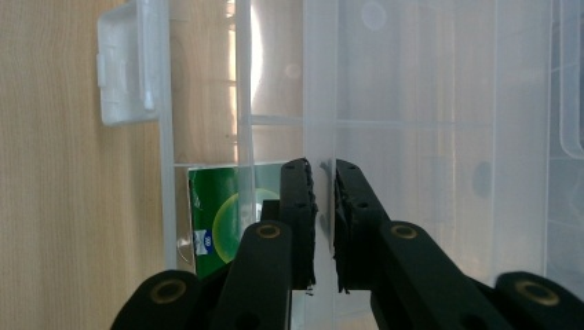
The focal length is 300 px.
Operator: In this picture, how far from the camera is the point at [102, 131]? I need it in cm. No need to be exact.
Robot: 23 cm
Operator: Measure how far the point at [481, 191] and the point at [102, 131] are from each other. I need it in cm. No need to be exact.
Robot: 29 cm
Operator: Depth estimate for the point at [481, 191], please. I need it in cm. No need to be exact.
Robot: 22 cm
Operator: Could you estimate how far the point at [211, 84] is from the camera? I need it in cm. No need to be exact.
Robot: 26 cm
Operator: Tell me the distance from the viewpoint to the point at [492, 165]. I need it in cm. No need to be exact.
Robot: 23 cm
